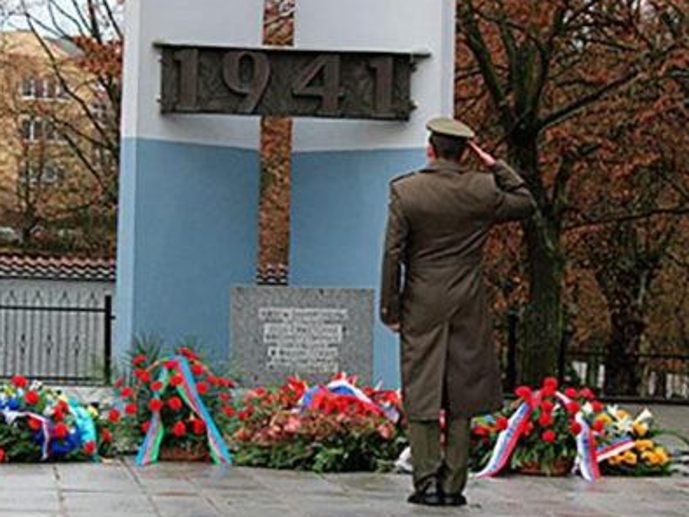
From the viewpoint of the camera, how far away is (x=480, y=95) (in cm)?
2542

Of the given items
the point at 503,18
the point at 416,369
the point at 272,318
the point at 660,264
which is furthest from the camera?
the point at 660,264

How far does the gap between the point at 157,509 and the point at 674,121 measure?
660 inches

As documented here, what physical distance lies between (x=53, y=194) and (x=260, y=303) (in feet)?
113

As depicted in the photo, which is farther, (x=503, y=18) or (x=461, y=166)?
(x=503, y=18)

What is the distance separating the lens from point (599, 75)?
25830 mm

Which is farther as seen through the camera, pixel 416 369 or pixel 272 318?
pixel 272 318

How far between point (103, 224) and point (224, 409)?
30091 mm

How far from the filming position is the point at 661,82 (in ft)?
77.9

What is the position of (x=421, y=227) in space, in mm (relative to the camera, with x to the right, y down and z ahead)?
(398, -158, 9712)

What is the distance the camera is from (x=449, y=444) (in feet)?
31.9

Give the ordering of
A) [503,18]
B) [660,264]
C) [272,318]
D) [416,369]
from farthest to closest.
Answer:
[660,264], [503,18], [272,318], [416,369]

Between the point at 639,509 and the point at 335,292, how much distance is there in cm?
339

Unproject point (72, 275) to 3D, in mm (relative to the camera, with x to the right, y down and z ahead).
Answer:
(-3935, 240, 27077)

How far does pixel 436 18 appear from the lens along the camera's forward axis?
14.3 meters

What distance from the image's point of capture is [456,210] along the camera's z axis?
31.9 ft

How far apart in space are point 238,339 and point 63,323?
14362 millimetres

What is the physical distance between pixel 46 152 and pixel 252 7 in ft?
109

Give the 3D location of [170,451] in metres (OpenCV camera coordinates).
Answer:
(-1.08, 1.20, 11.66)

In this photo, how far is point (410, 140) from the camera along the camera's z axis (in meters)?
14.4

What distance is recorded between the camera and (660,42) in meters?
25.7

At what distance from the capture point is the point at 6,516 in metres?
8.62

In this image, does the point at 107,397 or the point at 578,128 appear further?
the point at 578,128
